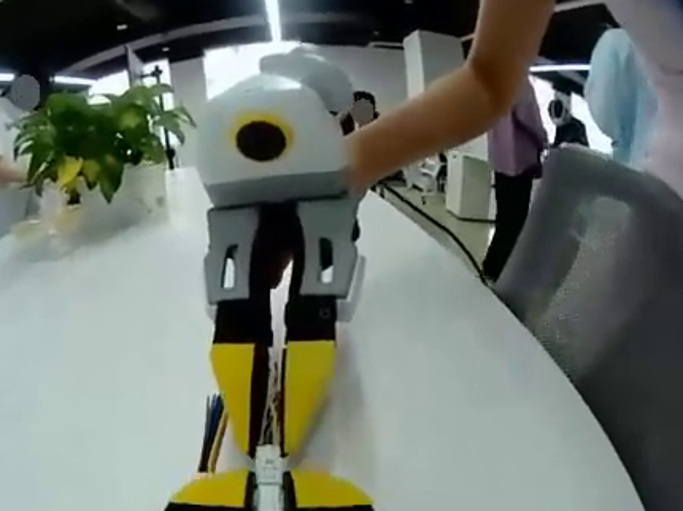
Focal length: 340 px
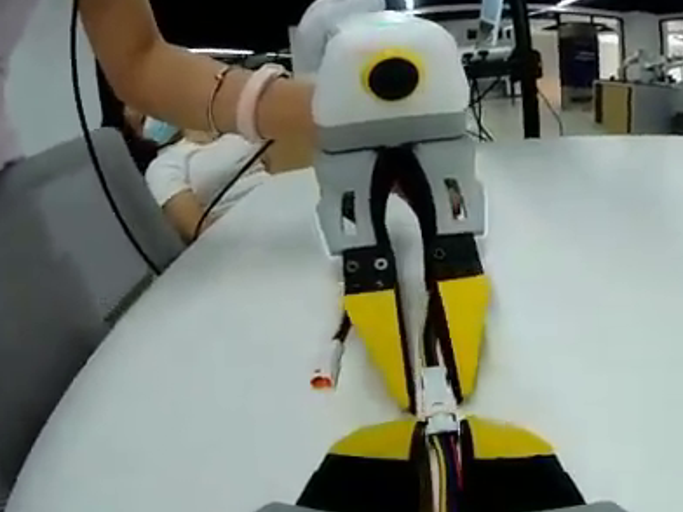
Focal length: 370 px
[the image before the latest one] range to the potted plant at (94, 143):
47 cm
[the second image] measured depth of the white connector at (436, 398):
12 cm
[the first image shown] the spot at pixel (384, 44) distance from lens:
502 cm
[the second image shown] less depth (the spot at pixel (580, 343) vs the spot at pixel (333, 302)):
the spot at pixel (580, 343)
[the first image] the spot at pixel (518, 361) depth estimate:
22 cm
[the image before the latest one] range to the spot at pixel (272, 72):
16 cm
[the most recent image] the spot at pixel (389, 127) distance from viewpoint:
17 cm
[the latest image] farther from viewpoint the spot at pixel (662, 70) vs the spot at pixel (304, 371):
the spot at pixel (662, 70)
